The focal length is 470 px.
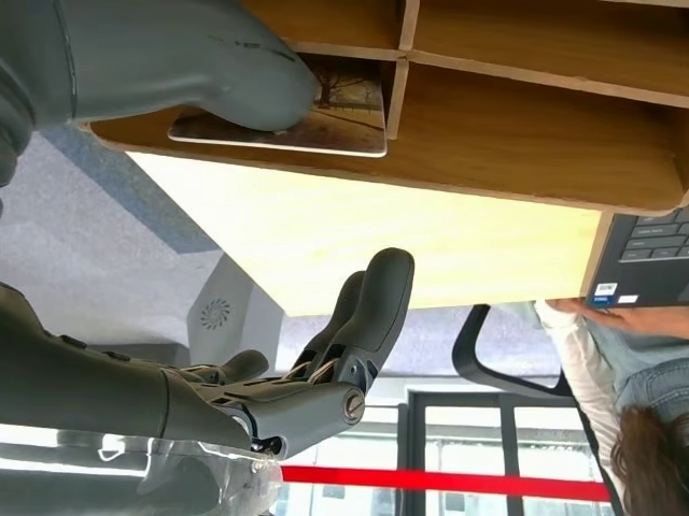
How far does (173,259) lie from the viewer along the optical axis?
2.141m

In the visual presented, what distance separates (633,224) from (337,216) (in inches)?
9.25

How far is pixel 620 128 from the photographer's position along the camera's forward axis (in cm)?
17.1

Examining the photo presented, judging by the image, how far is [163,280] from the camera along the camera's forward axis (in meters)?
2.329

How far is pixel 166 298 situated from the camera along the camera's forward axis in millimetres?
2521

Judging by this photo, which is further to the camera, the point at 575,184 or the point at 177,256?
the point at 177,256

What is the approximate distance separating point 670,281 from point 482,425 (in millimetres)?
3038

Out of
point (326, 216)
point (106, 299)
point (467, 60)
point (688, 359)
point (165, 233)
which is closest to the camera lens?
point (467, 60)

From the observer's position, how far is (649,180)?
161mm

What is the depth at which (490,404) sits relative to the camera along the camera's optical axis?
127.34 inches

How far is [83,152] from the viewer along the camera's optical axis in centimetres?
153.4

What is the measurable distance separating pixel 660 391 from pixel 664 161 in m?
0.715

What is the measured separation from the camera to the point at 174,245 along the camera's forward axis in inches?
79.62

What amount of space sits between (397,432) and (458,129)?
11.175 ft

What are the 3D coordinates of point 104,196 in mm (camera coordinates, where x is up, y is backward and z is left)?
(241, -1740, 934)

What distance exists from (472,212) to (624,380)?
575 mm

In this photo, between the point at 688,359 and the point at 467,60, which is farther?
the point at 688,359

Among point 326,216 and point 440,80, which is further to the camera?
point 326,216

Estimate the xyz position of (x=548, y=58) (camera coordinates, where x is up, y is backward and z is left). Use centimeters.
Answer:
(5.9, -14.1, -6.0)

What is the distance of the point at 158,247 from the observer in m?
2.058

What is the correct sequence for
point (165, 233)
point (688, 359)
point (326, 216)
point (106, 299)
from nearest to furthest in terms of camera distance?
point (326, 216) → point (688, 359) → point (165, 233) → point (106, 299)

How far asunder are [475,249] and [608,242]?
0.353 feet

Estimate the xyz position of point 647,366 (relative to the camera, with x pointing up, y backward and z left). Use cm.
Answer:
(-16.9, -74.9, -47.0)
